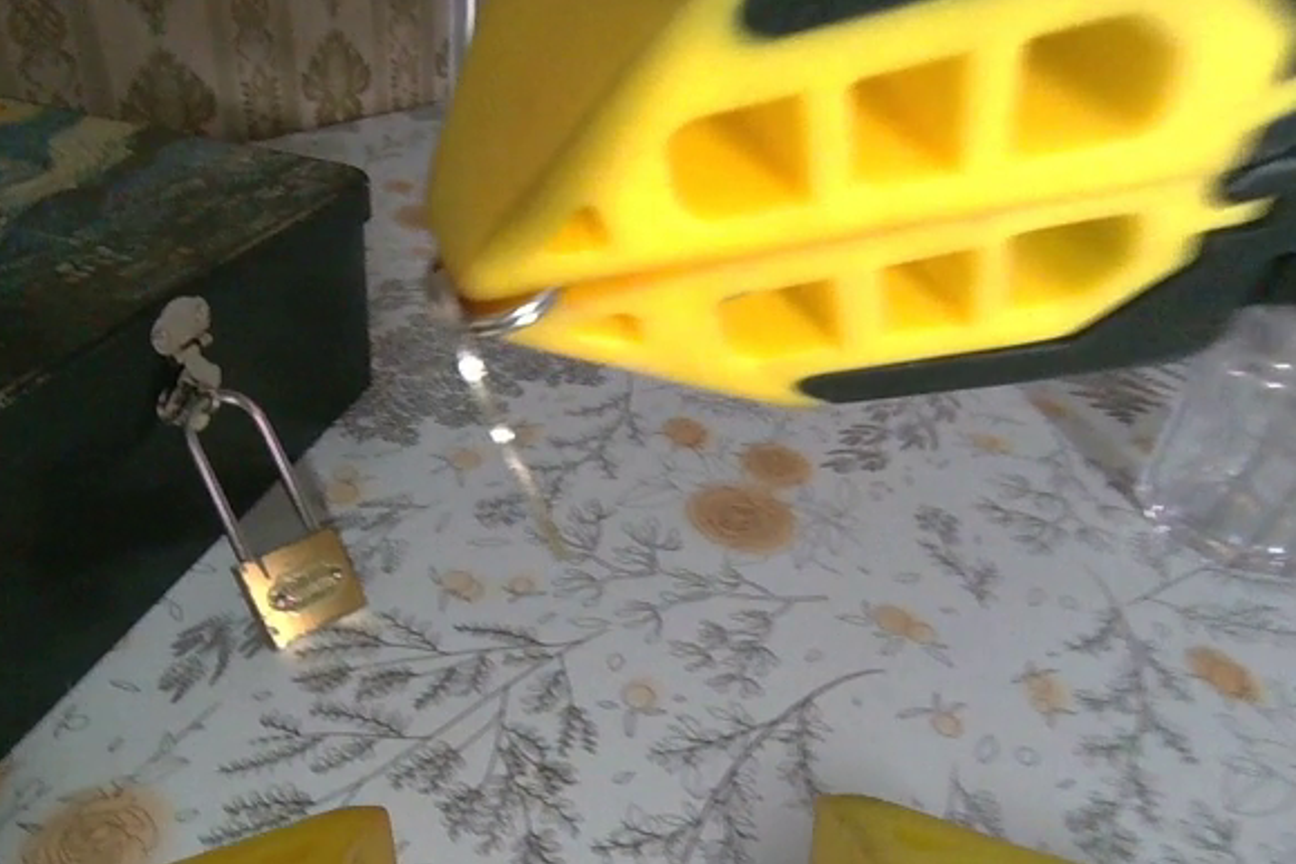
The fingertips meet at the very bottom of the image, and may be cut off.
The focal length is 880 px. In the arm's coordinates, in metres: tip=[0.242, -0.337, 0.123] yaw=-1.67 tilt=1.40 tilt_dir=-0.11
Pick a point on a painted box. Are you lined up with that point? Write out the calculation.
Painted box: pixel (66, 278)
Where the gripper would land if it went straight down: below the picture
Offset right in the picture ≈ -0.138 m
Offset up in the picture ≈ 0.164 m
Picture right, in the arm's axes = (cos(yaw), sin(yaw)) = (cos(-1.67), sin(-1.67)) = (-0.099, -0.995)
Picture up, in the arm's axes = (-sin(yaw), cos(yaw)) = (0.995, -0.099)
Move = offset right * picture right + offset up * picture up = -0.138 * (-0.099, -0.995) + 0.164 * (0.995, -0.099) = (0.177, 0.121) m
Target = tip + move = (0.242, -0.337) + (0.177, 0.121) = (0.419, -0.216) m
Length of the move = sqrt(0.177^2 + 0.121^2) = 0.214 m
Lined up (within 0.02 m)? 0.214 >= 0.02, so no
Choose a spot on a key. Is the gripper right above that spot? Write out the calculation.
Key: pixel (502, 318)
Where the gripper would land if it went straight down: below the picture
Offset right in the picture ≈ -0.014 m
Offset up in the picture ≈ 0.019 m
Picture right, in the arm's axes = (cos(yaw), sin(yaw)) = (cos(-1.67), sin(-1.67)) = (-0.099, -0.995)
Picture up, in the arm's axes = (-sin(yaw), cos(yaw)) = (0.995, -0.099)
Move = offset right * picture right + offset up * picture up = -0.014 * (-0.099, -0.995) + 0.019 * (0.995, -0.099) = (0.020, 0.012) m
Target = tip + move = (0.242, -0.337) + (0.020, 0.012) = (0.262, -0.325) m
Length of the move = sqrt(0.020^2 + 0.012^2) = 0.023 m
Lined up (within 0.02 m)? 0.023 >= 0.02, so no
